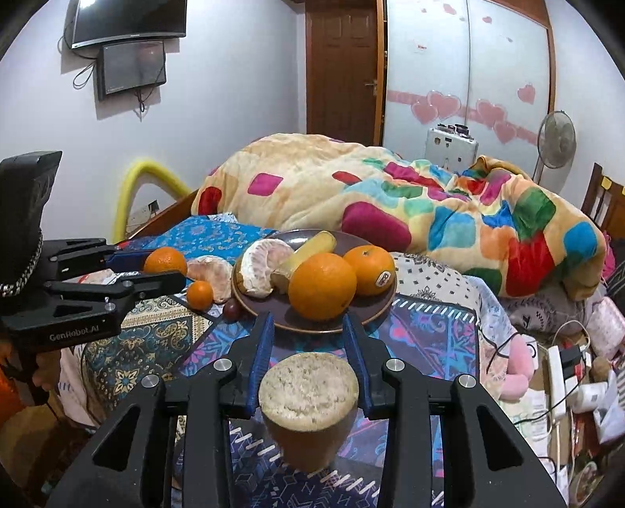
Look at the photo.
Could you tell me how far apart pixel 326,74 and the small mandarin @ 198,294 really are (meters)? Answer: 2.772
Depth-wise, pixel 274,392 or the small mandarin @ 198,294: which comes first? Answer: pixel 274,392
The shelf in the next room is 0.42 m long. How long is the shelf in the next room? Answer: 0.42 m
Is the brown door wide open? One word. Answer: No
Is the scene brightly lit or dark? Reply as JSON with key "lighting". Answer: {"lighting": "bright"}
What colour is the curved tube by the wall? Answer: The curved tube is yellow.
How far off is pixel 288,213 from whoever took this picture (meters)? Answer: 0.576
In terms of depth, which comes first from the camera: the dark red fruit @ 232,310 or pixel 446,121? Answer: dark red fruit @ 232,310
